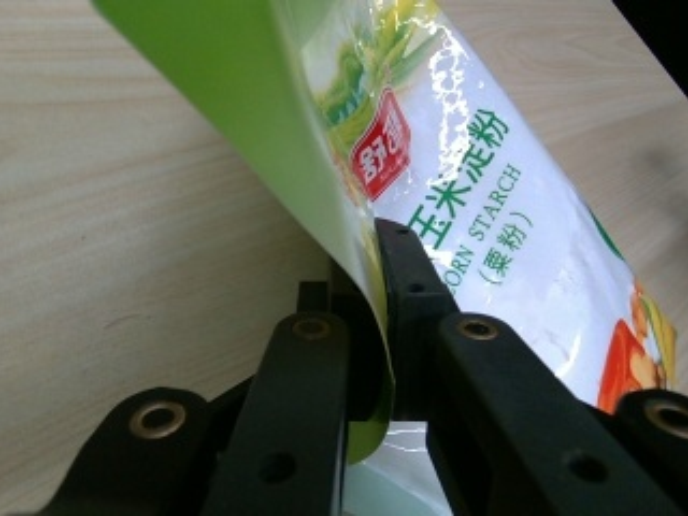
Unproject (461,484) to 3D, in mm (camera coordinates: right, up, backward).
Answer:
(18, -35, -71)

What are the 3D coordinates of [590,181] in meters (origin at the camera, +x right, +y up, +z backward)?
(0.145, 0.045, -0.276)

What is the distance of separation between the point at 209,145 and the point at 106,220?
4.6 centimetres

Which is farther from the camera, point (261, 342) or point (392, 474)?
point (261, 342)

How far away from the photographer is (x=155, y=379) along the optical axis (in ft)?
0.402

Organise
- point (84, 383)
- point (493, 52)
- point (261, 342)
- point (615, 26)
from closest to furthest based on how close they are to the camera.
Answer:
point (84, 383) < point (261, 342) < point (493, 52) < point (615, 26)

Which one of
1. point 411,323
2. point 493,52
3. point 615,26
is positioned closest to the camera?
point 411,323

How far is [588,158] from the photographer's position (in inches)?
11.33

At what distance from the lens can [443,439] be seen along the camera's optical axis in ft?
0.256

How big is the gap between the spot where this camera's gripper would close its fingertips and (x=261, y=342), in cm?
4.8

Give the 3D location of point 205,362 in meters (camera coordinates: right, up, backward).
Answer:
(-0.039, -0.029, -0.130)

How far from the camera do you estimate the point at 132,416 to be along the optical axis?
5.9cm

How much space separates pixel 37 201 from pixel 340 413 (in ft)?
0.374

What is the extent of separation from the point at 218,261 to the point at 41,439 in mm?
65

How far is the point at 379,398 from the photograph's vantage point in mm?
89

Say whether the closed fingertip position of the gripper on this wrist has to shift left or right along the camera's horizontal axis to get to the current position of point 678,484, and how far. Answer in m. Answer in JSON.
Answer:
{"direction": "right", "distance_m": 0.029}

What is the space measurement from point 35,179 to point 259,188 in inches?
2.64

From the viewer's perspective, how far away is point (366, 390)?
0.088m

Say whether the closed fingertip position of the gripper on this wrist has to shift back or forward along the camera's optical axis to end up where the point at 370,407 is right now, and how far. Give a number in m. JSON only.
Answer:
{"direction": "back", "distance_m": 0.024}

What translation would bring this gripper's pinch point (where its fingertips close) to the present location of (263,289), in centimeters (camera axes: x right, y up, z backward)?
(-3.4, -0.4, -3.6)

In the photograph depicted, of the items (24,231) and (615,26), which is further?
(615,26)

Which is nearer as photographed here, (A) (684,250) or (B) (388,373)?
(B) (388,373)

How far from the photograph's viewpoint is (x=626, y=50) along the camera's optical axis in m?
0.406

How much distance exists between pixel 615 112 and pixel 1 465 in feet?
1.287

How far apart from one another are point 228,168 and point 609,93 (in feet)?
1.037

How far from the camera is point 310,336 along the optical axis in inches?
2.96

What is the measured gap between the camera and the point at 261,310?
0.145 metres
